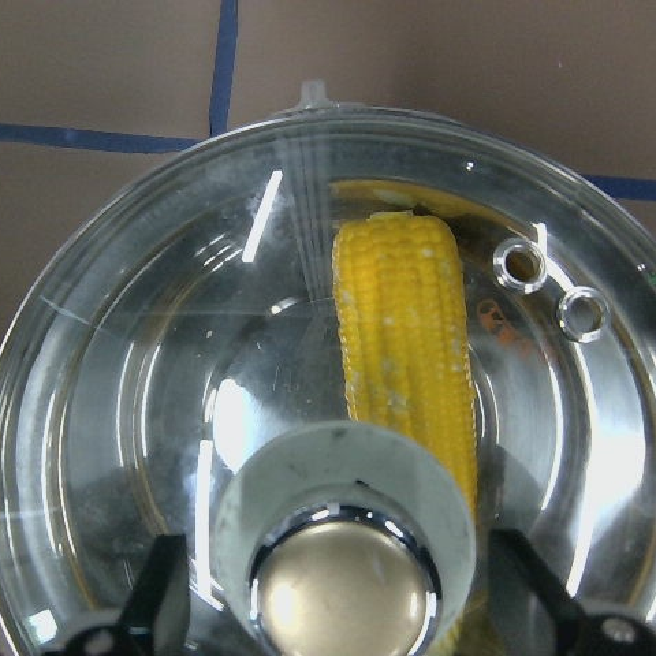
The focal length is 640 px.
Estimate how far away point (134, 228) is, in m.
0.20
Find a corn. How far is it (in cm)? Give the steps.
Pixel: (399, 297)
Edge pixels: (344, 372), (468, 359)
Span in pixels = sqrt((468 - 344)^2 + (372 - 359)^2) = 125 px
Real span: about 4.7 cm
Distance from the camera = focal length * real span / span in pixels = 640 * 4.7 / 125 = 24.1 cm
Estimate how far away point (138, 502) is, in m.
0.27
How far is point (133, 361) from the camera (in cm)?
25.6
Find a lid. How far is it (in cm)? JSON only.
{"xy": [171, 345], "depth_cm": 27.8}
